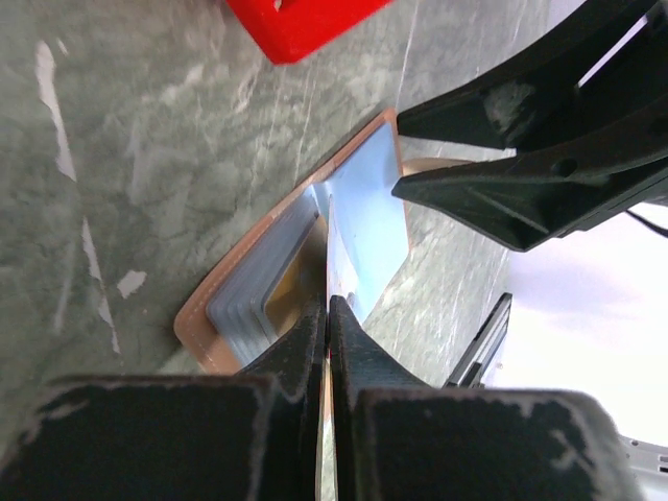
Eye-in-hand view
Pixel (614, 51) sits 193mm from the camera.
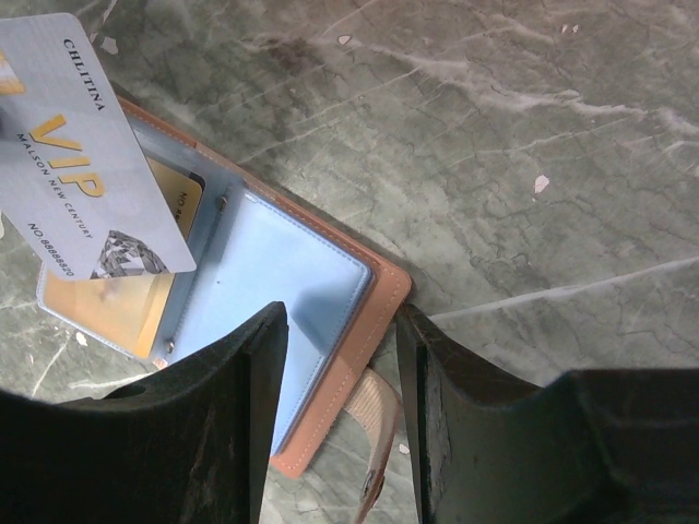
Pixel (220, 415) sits 82mm from the camera.
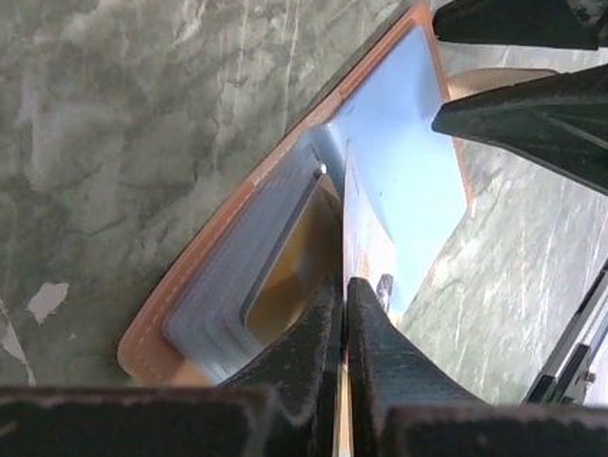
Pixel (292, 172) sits 164mm from the camera.
